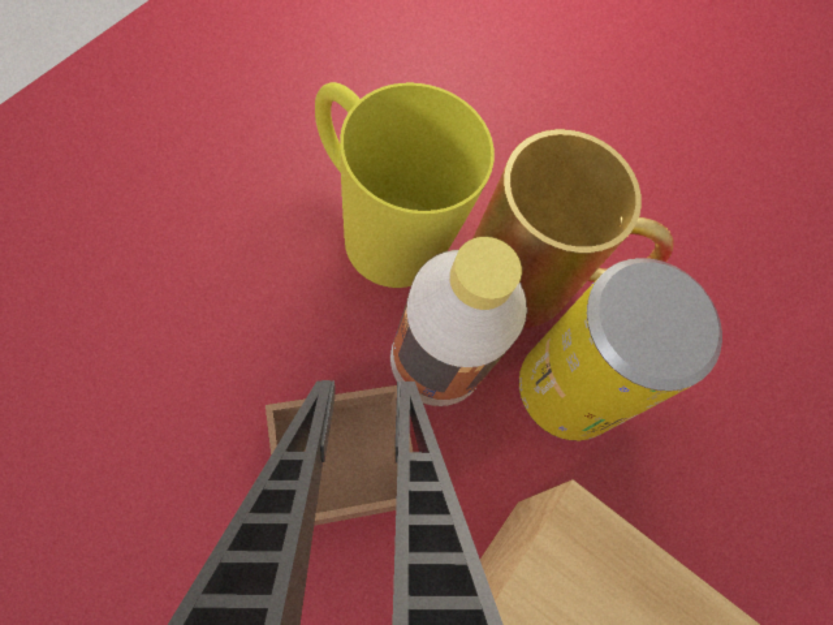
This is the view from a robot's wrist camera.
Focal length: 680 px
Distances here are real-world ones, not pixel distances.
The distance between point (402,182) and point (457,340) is 0.159 metres.
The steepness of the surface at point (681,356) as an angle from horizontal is 0°.
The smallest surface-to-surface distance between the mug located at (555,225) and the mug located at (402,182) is 0.007 metres.
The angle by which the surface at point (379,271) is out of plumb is 4°.
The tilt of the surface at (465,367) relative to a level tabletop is 90°.
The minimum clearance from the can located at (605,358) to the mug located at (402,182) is 0.073 metres.
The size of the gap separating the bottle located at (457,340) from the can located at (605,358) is 0.022 metres.
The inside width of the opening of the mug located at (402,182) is 0.077 metres.
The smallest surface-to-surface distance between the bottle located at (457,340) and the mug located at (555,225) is 0.015 metres.
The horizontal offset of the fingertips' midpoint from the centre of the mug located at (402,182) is 0.170 metres.
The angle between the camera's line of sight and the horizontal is 67°.
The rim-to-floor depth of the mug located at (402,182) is 0.103 metres.
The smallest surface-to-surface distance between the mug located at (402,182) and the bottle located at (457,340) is 0.016 metres.
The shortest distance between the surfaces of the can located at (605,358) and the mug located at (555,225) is 0.012 metres.
